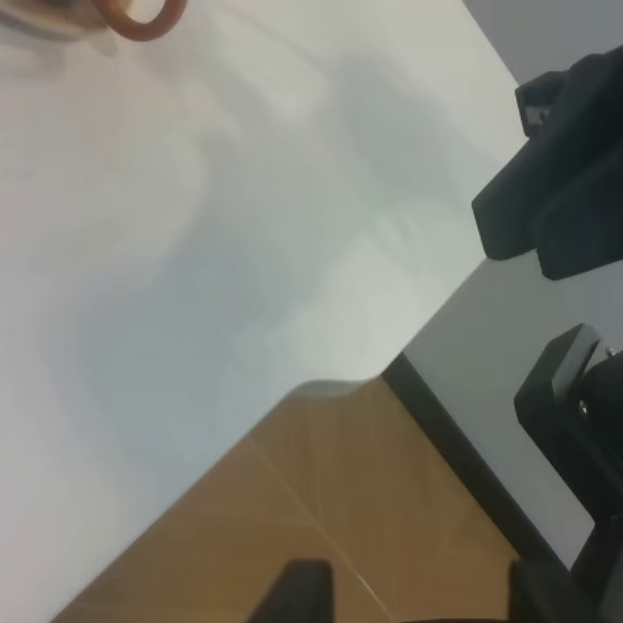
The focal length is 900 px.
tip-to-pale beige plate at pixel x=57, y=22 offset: Left: 14 cm; up: 6 cm; forward: 27 cm
